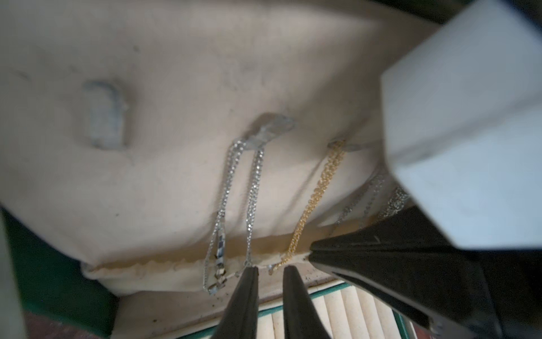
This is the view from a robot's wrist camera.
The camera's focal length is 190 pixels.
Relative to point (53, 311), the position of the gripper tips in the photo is higher.
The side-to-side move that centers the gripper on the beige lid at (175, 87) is 25mm to the left.
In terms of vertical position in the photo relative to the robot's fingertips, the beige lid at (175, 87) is further up.
